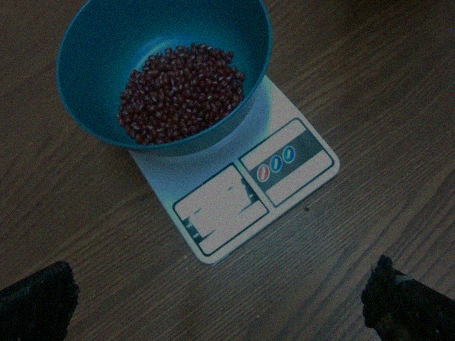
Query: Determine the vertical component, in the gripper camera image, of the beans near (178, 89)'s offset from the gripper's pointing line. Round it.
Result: Up: 2 centimeters
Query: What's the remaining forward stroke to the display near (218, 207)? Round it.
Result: 16 centimeters
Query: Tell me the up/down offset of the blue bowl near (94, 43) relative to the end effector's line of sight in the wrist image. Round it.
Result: Up: 6 centimeters
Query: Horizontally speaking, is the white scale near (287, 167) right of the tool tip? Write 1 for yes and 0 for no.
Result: 1
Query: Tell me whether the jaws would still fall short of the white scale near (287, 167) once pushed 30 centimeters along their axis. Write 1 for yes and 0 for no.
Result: 0
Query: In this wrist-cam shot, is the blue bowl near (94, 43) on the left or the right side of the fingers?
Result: Left
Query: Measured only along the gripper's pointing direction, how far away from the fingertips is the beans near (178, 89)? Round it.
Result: 20 centimeters
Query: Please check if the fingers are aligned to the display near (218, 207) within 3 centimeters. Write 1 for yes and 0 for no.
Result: 0
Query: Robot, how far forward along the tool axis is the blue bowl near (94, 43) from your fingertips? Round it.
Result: 22 centimeters
